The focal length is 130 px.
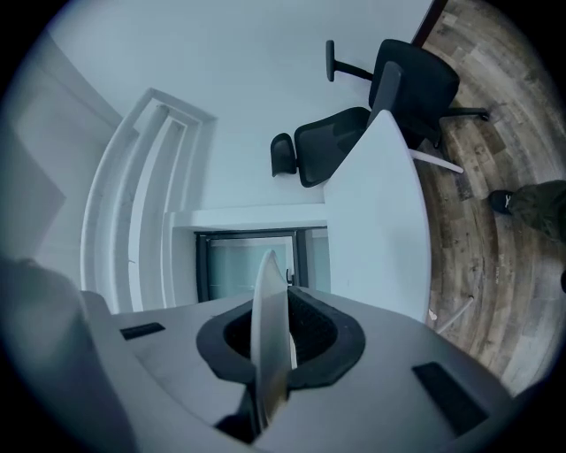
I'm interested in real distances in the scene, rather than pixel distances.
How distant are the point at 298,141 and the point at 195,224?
0.907 meters

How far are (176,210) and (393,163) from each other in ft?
4.023

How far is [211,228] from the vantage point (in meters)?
0.912

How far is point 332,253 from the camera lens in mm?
701

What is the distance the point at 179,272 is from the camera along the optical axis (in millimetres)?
787

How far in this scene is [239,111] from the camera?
97.9cm

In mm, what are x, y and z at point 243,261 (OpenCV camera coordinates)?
(-338, 320, 1068)

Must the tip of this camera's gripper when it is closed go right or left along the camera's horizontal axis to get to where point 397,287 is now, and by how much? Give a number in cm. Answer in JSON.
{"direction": "right", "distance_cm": 28.8}

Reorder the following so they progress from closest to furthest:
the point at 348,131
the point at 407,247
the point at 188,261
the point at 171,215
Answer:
1. the point at 407,247
2. the point at 348,131
3. the point at 171,215
4. the point at 188,261

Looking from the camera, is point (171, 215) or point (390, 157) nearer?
point (390, 157)

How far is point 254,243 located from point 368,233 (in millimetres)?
889

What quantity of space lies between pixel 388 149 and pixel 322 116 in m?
1.030

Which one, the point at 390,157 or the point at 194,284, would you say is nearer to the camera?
the point at 390,157

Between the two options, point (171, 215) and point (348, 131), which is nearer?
point (348, 131)

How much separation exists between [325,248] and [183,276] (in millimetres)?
1159

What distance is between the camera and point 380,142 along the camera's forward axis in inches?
11.13

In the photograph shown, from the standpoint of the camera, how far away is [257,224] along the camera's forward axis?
32.55 inches

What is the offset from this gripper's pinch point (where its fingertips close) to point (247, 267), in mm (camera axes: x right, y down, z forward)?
(-300, 317, 953)

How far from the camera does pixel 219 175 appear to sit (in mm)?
886

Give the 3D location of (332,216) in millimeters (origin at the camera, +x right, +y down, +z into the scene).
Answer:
(260, -37, 699)

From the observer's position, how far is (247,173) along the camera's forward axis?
88.7cm

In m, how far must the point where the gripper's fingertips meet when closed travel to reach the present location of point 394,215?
0.333

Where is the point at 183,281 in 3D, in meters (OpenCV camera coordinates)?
(-0.754, 0.440, 0.818)

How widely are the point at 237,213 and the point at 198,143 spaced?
78.9 centimetres

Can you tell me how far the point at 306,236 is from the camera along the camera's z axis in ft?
3.624

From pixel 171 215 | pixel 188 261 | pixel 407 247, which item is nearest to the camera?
pixel 407 247

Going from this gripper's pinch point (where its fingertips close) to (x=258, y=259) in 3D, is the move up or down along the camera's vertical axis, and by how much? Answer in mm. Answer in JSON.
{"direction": "down", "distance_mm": 249}
